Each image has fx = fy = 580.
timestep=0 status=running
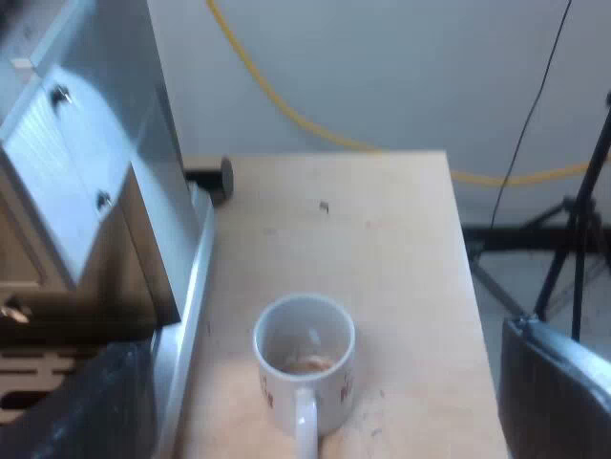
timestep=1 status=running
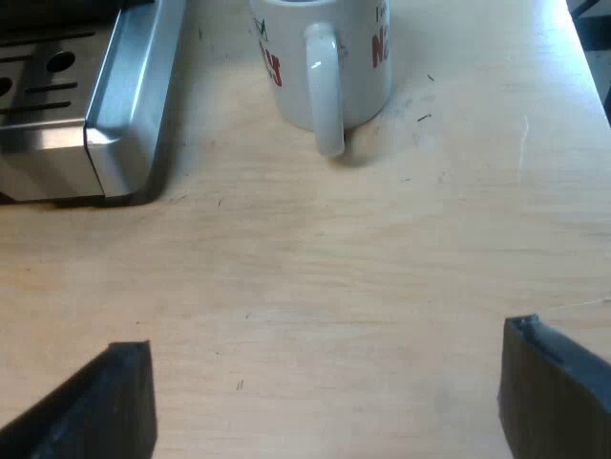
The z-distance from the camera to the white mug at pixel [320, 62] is 11.8 inches.
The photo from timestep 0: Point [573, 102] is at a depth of 50.6 inches.
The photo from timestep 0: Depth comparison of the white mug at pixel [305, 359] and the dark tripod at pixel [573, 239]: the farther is the dark tripod.
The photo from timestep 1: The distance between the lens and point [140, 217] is 14.2 inches.
